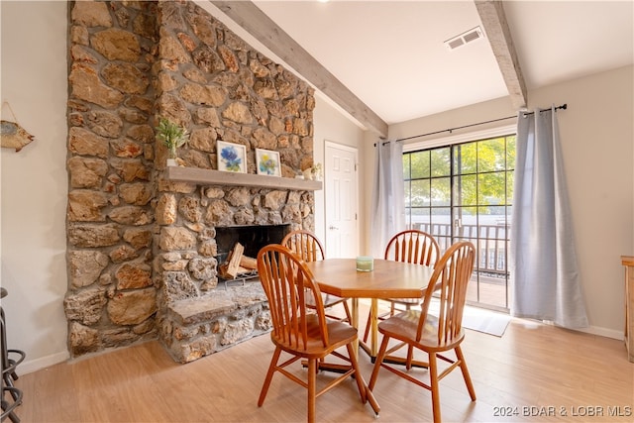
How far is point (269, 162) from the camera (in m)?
3.19
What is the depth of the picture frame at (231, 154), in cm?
290.2
